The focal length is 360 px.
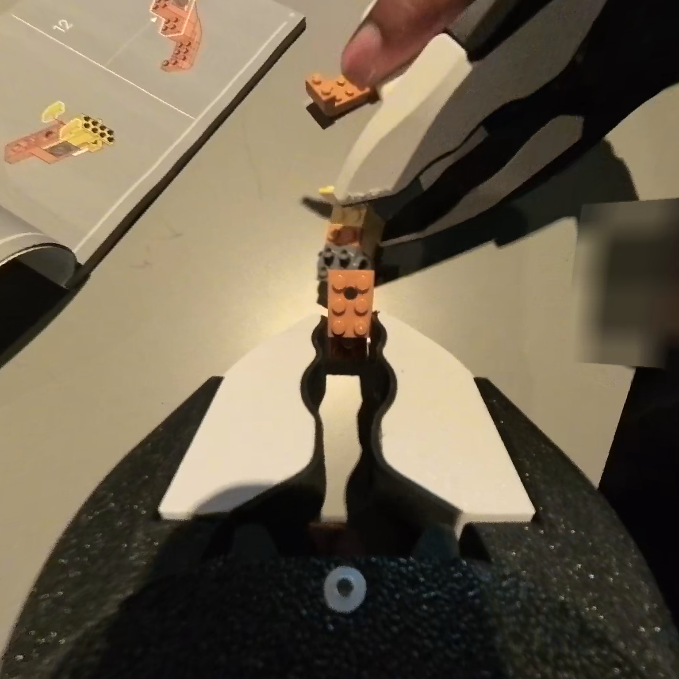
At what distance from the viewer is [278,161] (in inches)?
7.41

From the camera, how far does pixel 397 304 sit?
0.171 meters

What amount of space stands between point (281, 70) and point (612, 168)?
194 millimetres

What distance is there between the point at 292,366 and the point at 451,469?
0.049 metres

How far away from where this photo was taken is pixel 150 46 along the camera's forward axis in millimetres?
197

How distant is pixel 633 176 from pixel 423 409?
8.47 inches

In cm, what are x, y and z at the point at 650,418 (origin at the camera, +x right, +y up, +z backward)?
(15.3, -3.8, -16.9)

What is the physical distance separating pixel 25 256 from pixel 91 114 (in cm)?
8.1

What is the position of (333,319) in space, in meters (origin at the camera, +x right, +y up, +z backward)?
(-0.002, 0.007, -0.128)

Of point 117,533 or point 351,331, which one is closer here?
point 117,533

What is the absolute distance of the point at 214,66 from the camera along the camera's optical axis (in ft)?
0.644

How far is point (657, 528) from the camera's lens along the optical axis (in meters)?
0.155

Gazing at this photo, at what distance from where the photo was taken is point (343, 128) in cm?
19.6

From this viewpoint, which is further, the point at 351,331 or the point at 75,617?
the point at 351,331

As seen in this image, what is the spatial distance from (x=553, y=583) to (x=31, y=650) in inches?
2.84

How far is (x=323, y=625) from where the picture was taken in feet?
0.148

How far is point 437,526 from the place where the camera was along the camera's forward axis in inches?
2.33

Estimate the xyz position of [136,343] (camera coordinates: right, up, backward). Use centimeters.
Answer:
(-8.9, -0.2, -15.9)

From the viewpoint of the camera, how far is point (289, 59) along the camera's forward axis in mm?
206

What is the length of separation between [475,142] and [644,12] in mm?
58
